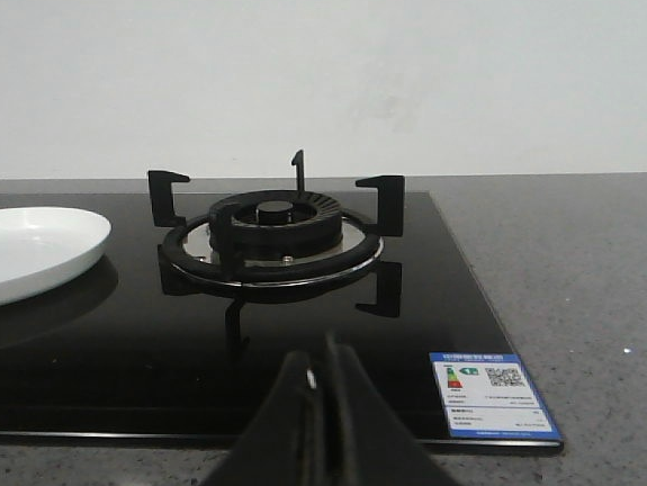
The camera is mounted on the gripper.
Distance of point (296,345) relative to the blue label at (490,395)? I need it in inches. 4 inches
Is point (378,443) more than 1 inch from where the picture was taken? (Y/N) Y
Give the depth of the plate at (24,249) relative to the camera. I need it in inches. 18 inches
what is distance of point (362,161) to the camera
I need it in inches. 28 inches
